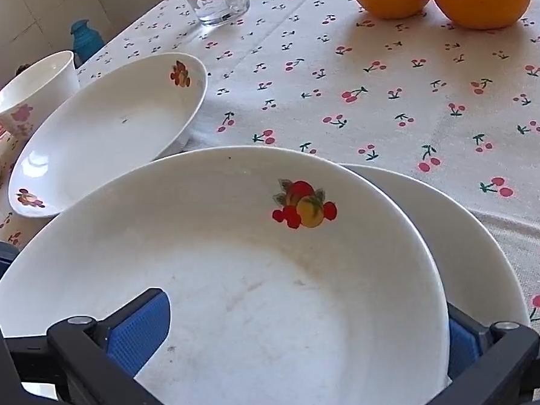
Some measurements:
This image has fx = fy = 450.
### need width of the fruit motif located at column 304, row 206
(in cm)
1.6 cm

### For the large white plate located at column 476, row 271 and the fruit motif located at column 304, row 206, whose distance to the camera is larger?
the fruit motif

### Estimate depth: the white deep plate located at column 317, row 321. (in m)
0.149 m

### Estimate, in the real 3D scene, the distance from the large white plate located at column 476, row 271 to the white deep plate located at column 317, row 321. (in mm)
57 mm

